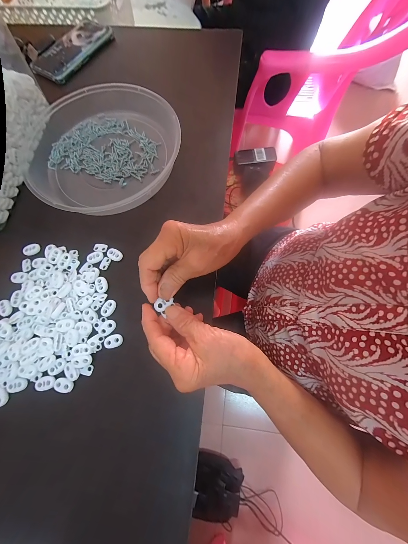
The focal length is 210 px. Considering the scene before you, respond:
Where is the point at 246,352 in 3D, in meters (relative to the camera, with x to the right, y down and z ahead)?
(0.040, 0.076, 0.193)

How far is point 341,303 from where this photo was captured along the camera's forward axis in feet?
0.71

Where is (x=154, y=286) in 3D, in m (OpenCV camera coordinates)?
(-0.052, 0.015, 0.214)

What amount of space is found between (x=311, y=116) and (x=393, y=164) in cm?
82.9

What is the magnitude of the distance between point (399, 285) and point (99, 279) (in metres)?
0.32

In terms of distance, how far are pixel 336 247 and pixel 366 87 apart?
5.910 ft

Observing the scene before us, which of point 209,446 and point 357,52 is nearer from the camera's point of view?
point 357,52

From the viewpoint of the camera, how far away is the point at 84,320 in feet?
0.86

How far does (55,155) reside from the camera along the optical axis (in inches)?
13.53

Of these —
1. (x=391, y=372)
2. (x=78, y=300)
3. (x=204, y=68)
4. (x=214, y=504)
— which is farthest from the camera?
(x=214, y=504)

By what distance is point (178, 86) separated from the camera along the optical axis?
40.9 cm

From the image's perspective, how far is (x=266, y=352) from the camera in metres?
0.34

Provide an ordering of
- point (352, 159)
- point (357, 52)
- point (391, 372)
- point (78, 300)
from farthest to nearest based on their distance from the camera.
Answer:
point (357, 52)
point (78, 300)
point (352, 159)
point (391, 372)

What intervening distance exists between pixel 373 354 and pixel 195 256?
185mm

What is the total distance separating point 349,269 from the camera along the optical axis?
212mm

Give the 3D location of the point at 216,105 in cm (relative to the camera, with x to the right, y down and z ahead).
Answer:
(2.4, -31.6, 39.2)

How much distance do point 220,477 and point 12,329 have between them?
3.063 ft

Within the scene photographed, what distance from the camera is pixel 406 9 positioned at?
2.037ft

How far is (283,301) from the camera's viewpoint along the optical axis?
29.9 centimetres

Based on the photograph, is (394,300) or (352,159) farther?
(352,159)

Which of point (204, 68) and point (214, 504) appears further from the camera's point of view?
point (214, 504)

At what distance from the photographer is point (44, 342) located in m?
0.25

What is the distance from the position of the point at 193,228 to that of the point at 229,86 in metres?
0.37
